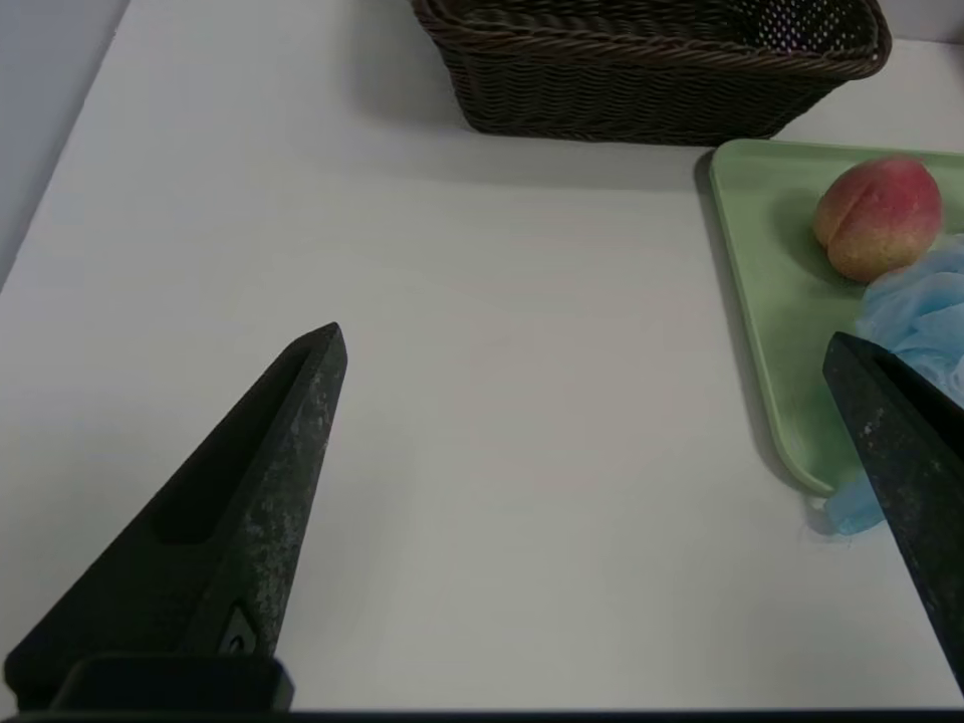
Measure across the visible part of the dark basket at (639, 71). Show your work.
Actual size ≈ 25.9 cm
Opposite edges: (450, 72), (875, 72)
Size in the image = 875 − 450 = 425 px
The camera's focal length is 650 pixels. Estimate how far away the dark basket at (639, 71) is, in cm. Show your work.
Distance = focal length × actual size / size in the image = 650 × 25.9 / 425 = 39.6 cm
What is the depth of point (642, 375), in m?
0.37
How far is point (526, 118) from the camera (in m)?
0.44
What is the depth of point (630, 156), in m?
0.46
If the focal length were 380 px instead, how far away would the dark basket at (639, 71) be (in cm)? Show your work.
Distance = focal length × actual size / size in the image = 380 × 25.9 / 425 = 23.2 cm
